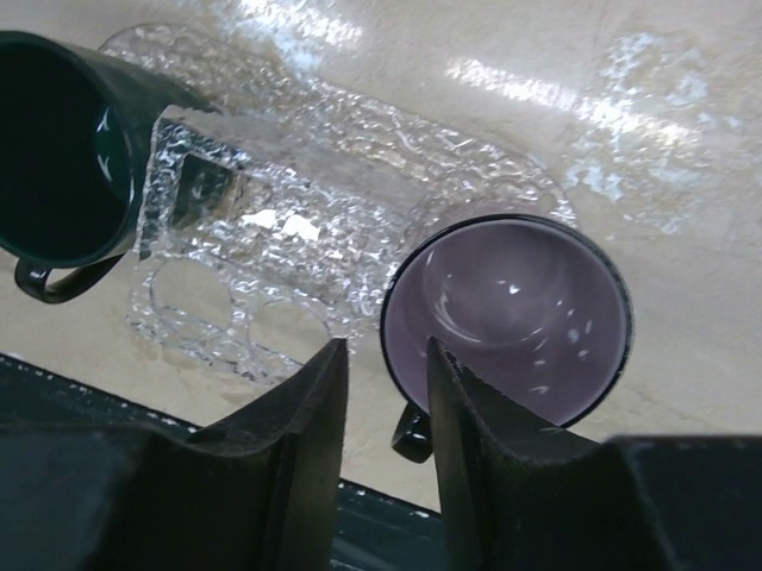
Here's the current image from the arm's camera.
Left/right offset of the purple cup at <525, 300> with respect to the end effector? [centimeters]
right: 7.0
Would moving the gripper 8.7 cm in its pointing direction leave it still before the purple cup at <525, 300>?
no
